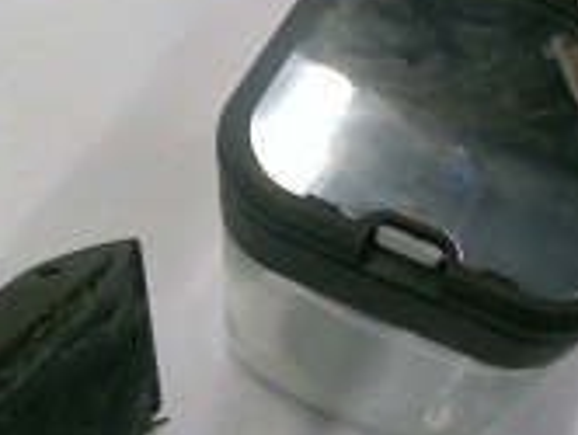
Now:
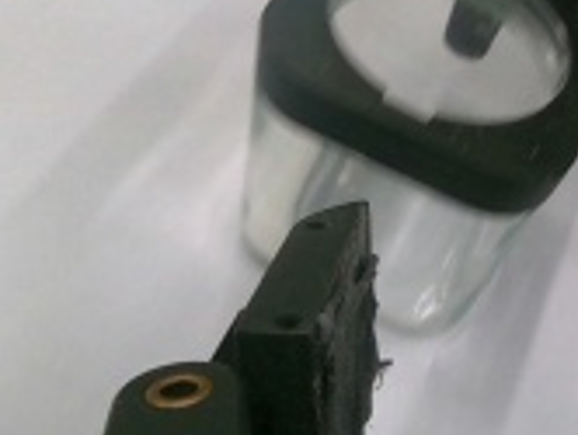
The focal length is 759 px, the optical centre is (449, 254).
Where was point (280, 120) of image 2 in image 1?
[246, 261]
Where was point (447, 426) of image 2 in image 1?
out of view
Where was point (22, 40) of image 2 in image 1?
out of view
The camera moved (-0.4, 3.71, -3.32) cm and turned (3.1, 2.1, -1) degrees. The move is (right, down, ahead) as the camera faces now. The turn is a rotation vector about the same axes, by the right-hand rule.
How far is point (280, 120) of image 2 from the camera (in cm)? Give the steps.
Match in image 1: (246, 261)
Lens distortion: small
Without the rotation = (246, 261) rotated by (-3.1, -2.1, 1) degrees = (215, 299)
Shift in y = 299 - 120 = 179 px
Pixels from centre = 299 - 254 = 45 px
Depth = (focal length * move down - pixels from centre * move ahead) / shift = (759 * 3.71 - 45 * (-3.32)) / 179 = (2815.89 - (-149.4)) / 179 = 2965.29 / 179 = 16.6 cm
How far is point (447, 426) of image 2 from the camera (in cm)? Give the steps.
Match in image 1: out of view, so can't triangulate
Depth by eye ≈ 20.9 cm
